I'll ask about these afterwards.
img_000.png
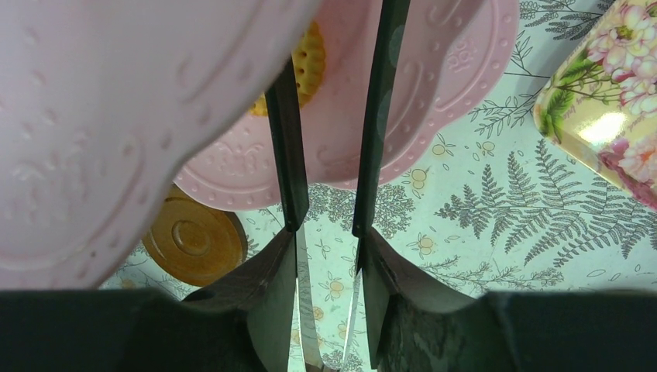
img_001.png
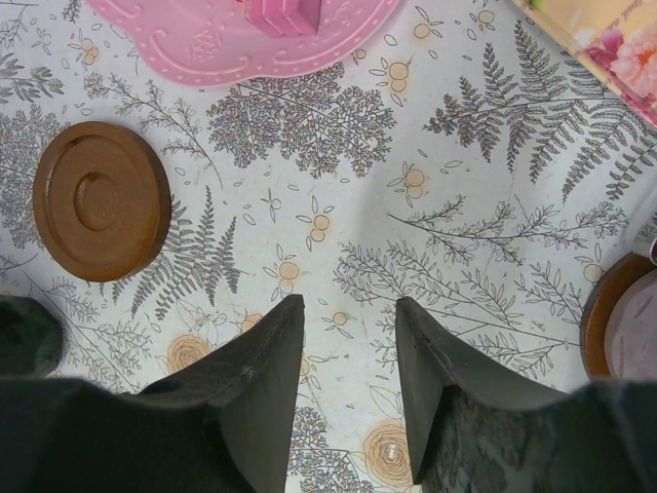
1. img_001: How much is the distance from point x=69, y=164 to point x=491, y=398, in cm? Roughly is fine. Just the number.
33
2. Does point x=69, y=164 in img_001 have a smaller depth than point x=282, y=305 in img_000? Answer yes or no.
No
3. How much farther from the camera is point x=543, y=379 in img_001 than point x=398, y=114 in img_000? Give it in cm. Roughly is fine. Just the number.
12
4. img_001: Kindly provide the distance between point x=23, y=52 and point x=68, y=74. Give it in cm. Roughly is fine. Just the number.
5
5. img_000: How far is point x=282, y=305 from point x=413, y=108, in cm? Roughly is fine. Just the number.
8
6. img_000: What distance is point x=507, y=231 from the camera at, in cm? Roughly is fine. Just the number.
26
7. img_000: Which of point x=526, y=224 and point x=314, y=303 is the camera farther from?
point x=314, y=303
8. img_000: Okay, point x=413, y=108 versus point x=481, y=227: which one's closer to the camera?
point x=413, y=108
